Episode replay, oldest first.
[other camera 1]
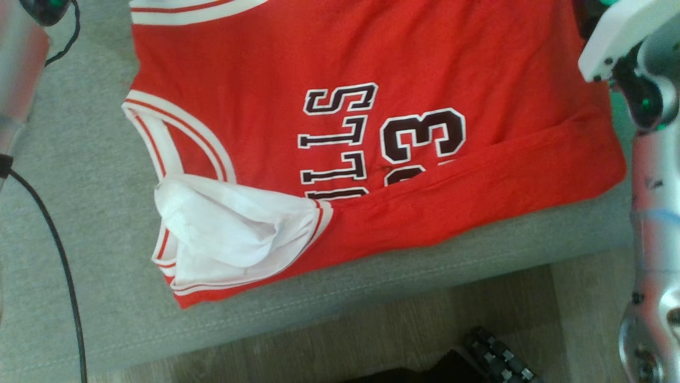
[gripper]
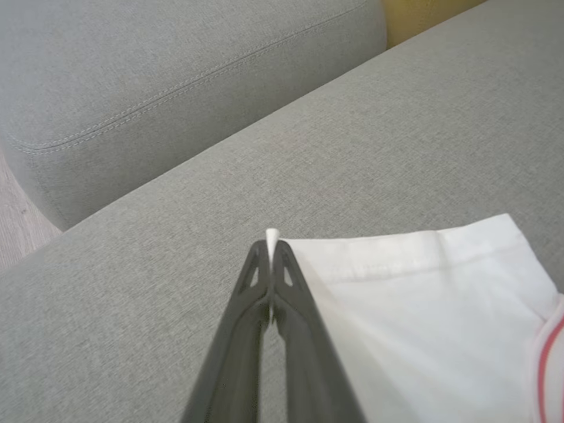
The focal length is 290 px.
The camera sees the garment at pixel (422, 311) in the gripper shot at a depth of 0.147 m.
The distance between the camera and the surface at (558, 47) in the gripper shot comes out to 0.271 m.
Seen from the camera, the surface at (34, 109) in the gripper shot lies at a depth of 0.286 m.
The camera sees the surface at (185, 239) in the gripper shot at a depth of 0.181 m.
